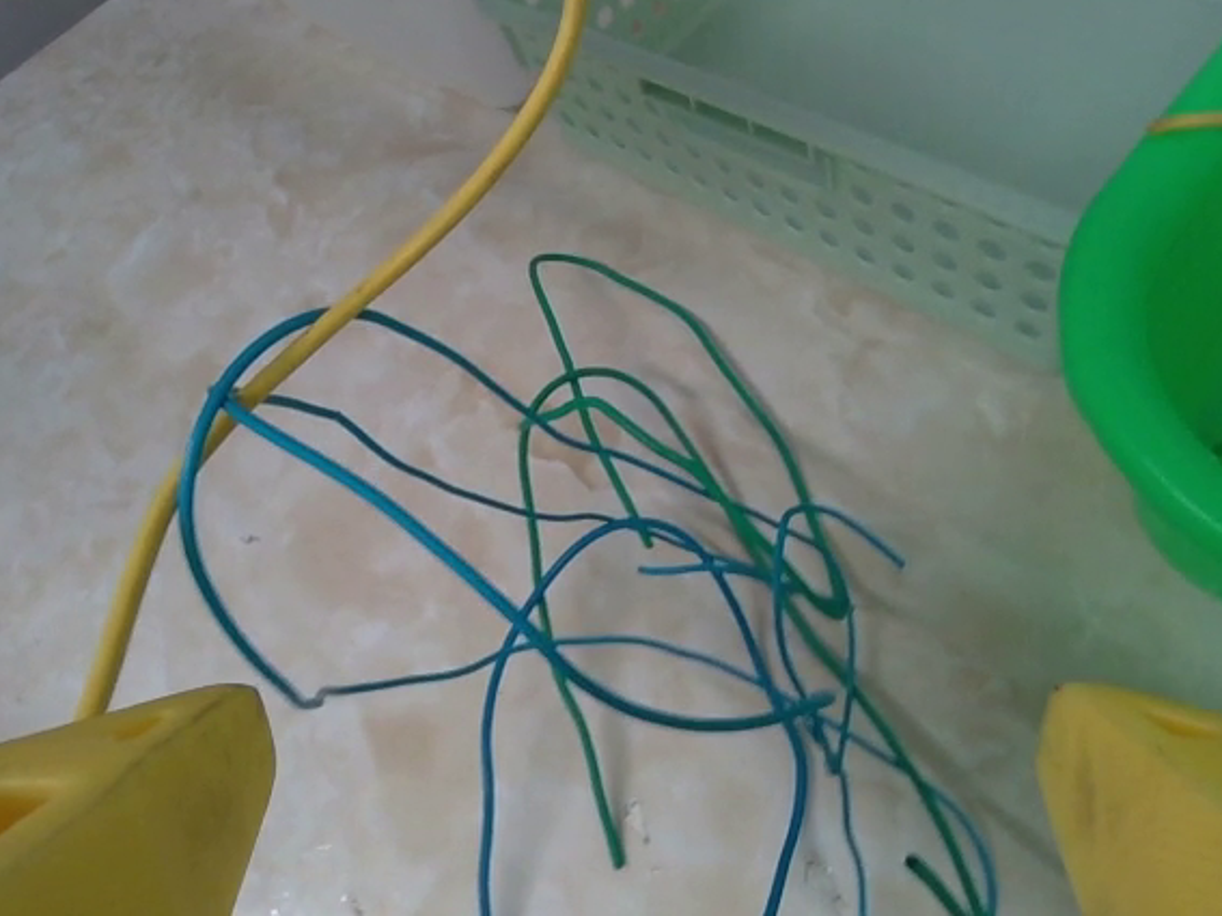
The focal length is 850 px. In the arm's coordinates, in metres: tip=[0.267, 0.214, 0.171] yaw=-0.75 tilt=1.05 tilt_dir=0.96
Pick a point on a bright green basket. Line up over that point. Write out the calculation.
Bright green basket: pixel (1199, 313)
Going straight down, the gripper lands at: (790, 863)
Offset right in the image ≈ 0.131 m
Offset up in the image ≈ 0.130 m
Image right, in the arm's axes = (cos(yaw), sin(yaw)) = (cos(-0.75), sin(-0.75)) = (0.732, -0.682)
Image up, in the arm's axes = (-sin(yaw), cos(yaw)) = (0.682, 0.732)
Move = offset right × image right + offset up × image up = 0.131 × (0.732, -0.682) + 0.130 × (0.682, 0.732) = (0.185, 0.006) m
New position = tip + move = (0.267, 0.214) + (0.185, 0.006) = (0.452, 0.220) m
Distance to move = √(0.185² + 0.006²) = 0.185 m
Lined up before moving (within 0.02 m)? 0.185 ≥ 0.02, so no
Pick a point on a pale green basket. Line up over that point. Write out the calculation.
Pale green basket: pixel (835, 63)
Going straight down, the gripper lands at: (790, 863)
Offset right in the image ≈ 0.050 m
Offset up in the image ≈ 0.310 m
Image right, in the arm's axes = (cos(yaw), sin(yaw)) = (cos(-0.75), sin(-0.75)) = (0.732, -0.682)
Image up, in the arm's axes = (-sin(yaw), cos(yaw)) = (0.682, 0.732)
Move = offset right × image right + offset up × image up = 0.050 × (0.732, -0.682) + 0.310 × (0.682, 0.732) = (0.248, 0.193) m
New position = tip + move = (0.267, 0.214) + (0.248, 0.193) = (0.515, 0.407) m
Distance to move = √(0.248² + 0.193²) = 0.314 m
Lined up before moving (within 0.02 m)? 0.314 ≥ 0.02, so no
